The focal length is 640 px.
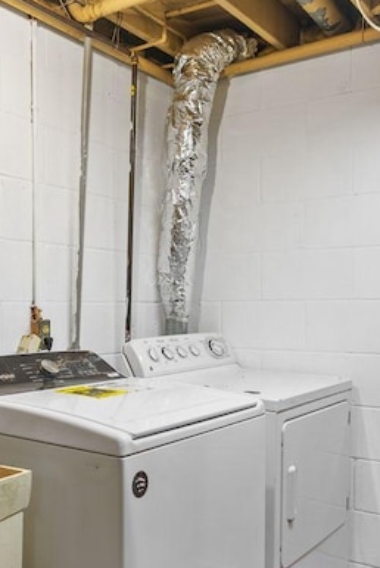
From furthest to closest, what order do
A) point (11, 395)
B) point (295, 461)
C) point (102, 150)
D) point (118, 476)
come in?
1. point (102, 150)
2. point (295, 461)
3. point (11, 395)
4. point (118, 476)

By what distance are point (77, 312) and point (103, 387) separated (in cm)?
67

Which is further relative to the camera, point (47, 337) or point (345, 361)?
point (345, 361)

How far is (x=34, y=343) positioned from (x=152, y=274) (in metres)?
0.95

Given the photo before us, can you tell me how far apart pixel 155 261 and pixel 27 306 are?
35.1 inches

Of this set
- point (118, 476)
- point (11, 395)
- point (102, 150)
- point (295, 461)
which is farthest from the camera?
point (102, 150)

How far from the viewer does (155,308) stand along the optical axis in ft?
10.4

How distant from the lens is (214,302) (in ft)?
10.7

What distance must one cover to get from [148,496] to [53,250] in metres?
1.31

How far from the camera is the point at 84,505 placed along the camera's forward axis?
1503 millimetres

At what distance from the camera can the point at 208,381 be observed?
8.62 ft

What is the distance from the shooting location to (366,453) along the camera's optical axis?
2797mm

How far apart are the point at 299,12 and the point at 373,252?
1.24 metres

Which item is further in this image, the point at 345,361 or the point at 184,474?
the point at 345,361

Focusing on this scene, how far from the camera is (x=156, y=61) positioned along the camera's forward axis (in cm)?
330

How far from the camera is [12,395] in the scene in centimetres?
185

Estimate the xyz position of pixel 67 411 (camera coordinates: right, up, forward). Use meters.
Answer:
(-0.32, -0.34, 1.63)

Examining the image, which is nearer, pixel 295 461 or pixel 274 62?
pixel 295 461

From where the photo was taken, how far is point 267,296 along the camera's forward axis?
3113 millimetres

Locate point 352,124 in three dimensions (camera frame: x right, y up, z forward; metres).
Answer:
(0.71, 0.69, 2.93)

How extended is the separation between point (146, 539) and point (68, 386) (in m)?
0.71

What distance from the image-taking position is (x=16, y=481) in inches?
53.7

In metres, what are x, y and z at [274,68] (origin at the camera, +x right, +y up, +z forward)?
(0.39, 1.01, 3.15)
